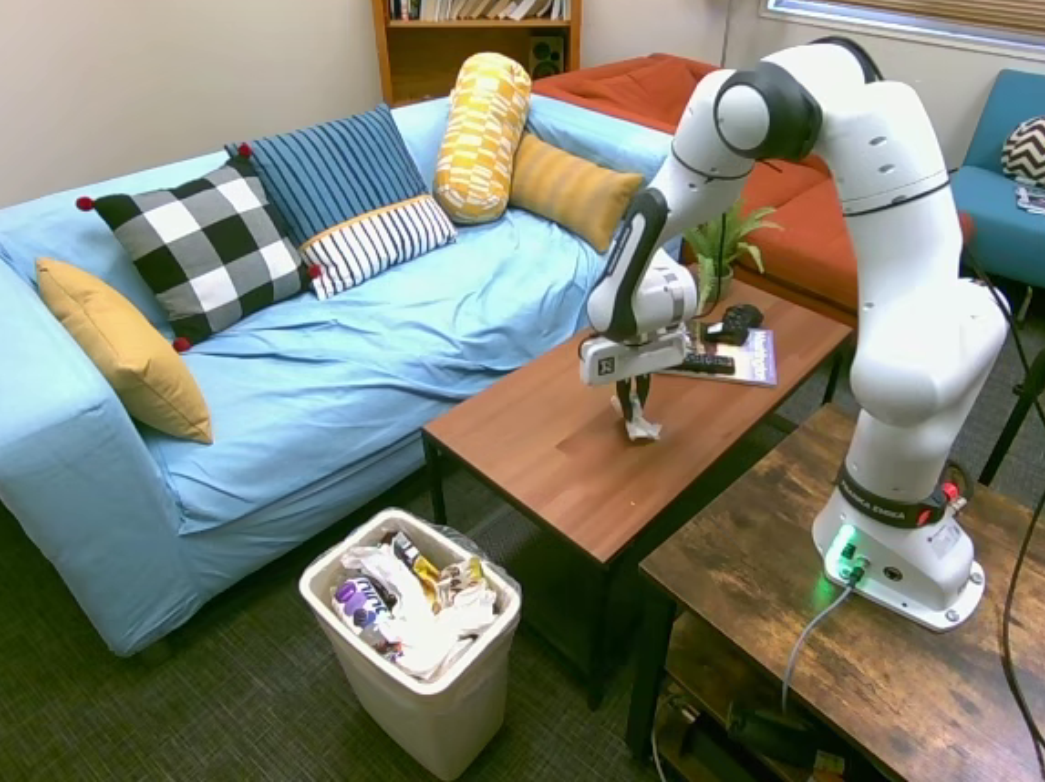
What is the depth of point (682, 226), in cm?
96.7
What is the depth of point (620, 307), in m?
1.047
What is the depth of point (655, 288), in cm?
108.1
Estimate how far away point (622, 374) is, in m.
1.256
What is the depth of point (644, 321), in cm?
107.0
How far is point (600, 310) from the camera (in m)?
1.073
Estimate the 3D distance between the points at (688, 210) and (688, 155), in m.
0.069
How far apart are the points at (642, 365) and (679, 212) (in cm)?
37.7
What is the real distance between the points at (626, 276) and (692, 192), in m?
0.153
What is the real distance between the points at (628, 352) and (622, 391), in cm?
7.6
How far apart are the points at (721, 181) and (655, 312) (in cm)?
22.9
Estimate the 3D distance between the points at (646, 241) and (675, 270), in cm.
14.7
